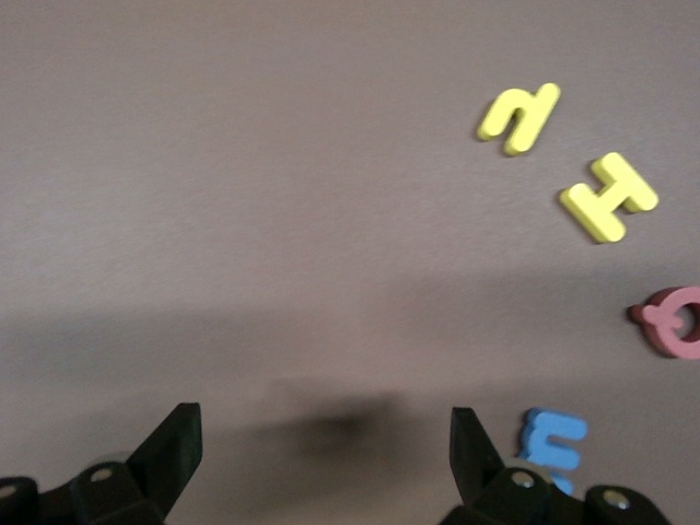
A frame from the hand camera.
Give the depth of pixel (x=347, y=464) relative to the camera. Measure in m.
~0.194 m.
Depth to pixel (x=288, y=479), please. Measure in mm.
~193 mm.
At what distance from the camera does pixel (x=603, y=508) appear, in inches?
~3.7 in.
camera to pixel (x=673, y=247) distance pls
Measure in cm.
~19.5 cm.
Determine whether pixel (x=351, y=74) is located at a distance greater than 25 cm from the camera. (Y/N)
N.
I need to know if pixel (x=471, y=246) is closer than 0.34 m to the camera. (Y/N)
Y.
